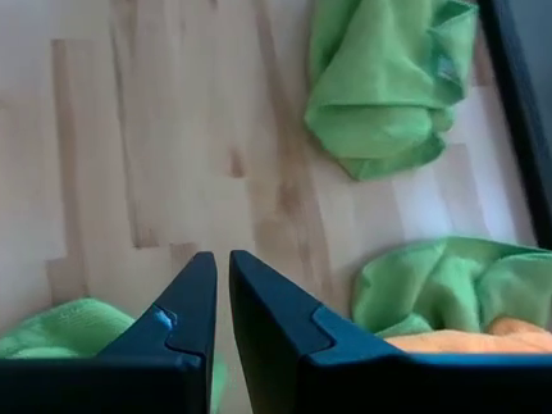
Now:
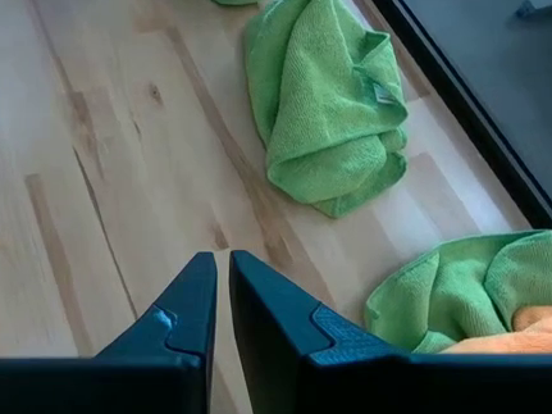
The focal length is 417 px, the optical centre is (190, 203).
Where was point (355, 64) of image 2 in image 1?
[430, 27]
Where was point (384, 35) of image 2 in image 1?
[468, 6]
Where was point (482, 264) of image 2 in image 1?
[480, 267]
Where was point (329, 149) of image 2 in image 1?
[376, 107]
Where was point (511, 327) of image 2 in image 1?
[487, 331]
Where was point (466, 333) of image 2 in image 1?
[445, 324]
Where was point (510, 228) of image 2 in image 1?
[516, 239]
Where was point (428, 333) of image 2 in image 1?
[410, 315]
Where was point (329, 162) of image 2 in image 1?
[372, 120]
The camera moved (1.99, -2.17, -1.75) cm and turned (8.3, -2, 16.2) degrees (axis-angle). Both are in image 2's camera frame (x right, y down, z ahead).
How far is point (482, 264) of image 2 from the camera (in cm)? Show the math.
Same point in image 1: (480, 267)
Lens distortion: small
Corrected for the turn = (480, 267) rotated by (-8.3, 2, -16.2) degrees = (523, 241)
Shift in x = 523 - 482 = 41 px
Pixels from centre = 523 - 190 = 333 px
Depth = (focal length · move right - pixels from centre · move ahead) / shift = (417 · 1.99 - 333 · (-1.75)) / 41 = (829.83 - (-582.75)) / 41 = 1412.58 / 41 = 34.5 cm
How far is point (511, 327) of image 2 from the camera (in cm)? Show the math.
Same point in image 1: (487, 331)
Lens distortion: small
Corrected for the turn = (487, 331) rotated by (-8.3, 2, -16.2) degrees = (557, 305)
Shift in x = 557 - 511 = 46 px
Pixels from centre = 557 - 190 = 367 px
Depth = (focal length · move right - pixels from centre · move ahead) / shift = (417 · 1.99 - 367 · (-1.75)) / 46 = (829.83 - (-642.25)) / 46 = 1472.08 / 46 = 32.0 cm
